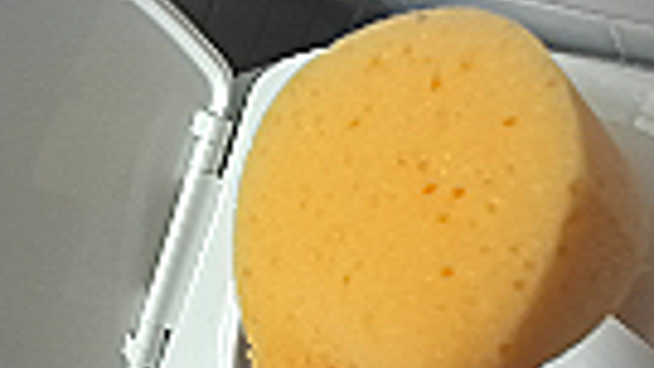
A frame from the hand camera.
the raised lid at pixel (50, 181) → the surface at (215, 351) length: 16 centimetres
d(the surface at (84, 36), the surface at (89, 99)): 4 centimetres
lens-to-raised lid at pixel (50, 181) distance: 28 centimetres
